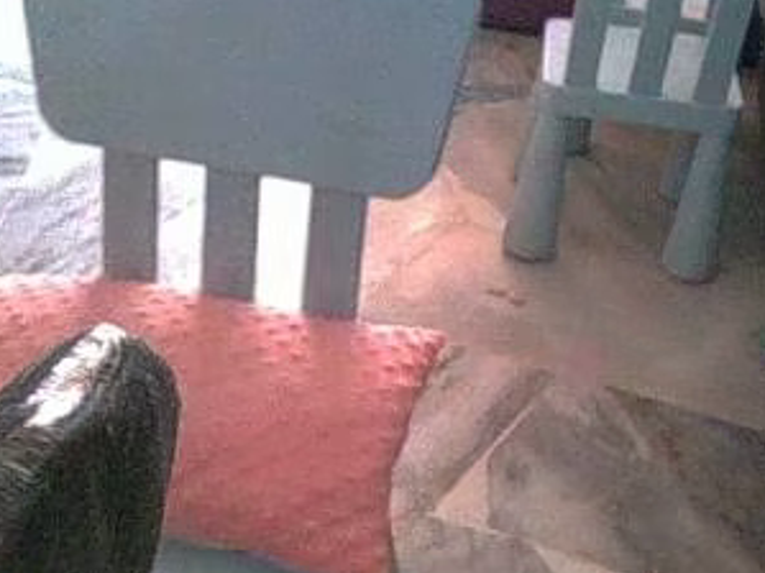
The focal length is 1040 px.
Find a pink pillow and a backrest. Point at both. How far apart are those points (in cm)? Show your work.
Pink pillow: pixel (298, 402), depth ≈ 76.6 cm
Backrest: pixel (246, 52), depth ≈ 80.7 cm
Offset in the image plane ≈ 27.5 cm
Depth offset = 80.7 - 76.6 = 4.1 cm
Straight-line distance = sqrt(offset in the image plane^2 + depth offset^2) = sqrt(27.5^2 + 4.1^2) = 27.8 cm
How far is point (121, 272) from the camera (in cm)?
91.5
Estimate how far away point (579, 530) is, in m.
1.182
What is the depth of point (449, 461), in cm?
125.4
